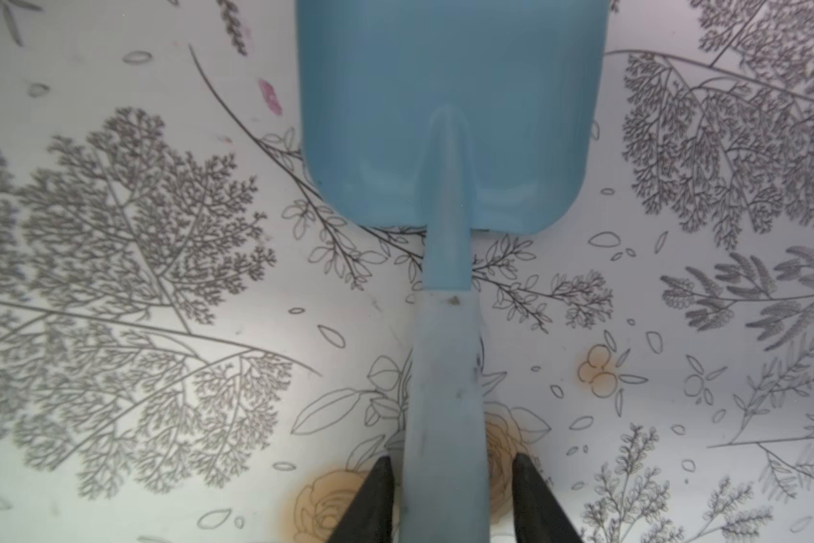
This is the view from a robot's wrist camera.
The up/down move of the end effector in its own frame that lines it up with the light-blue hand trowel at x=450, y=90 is 9 cm up.
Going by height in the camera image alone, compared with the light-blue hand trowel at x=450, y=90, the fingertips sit lower.
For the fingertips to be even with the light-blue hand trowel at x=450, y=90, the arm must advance 4 cm.
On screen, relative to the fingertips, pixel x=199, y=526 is lower.
